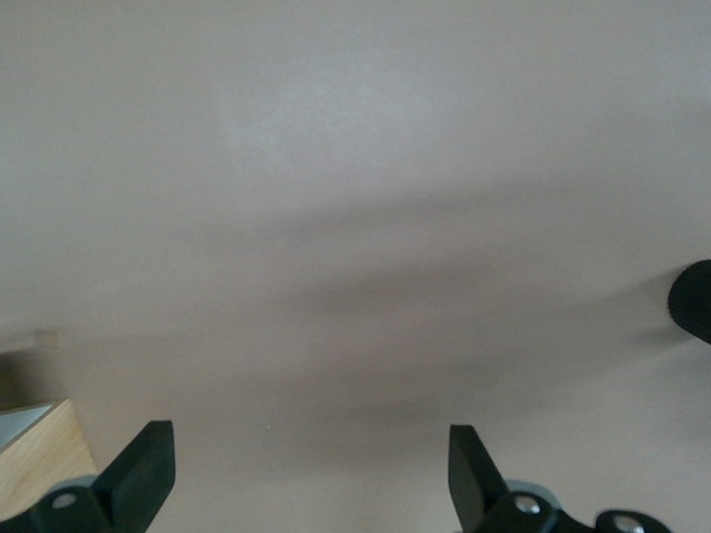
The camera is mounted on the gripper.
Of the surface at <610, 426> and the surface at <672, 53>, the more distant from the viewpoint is the surface at <610, 426>.
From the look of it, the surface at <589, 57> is 19.5 inches from the camera.
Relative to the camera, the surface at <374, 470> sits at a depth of 24.2 inches.
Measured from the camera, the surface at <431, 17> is 19.2 inches away.
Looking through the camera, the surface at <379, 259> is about 21.6 inches away.
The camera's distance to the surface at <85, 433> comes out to 23.7 inches.
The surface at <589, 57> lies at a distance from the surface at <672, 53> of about 3.4 inches.
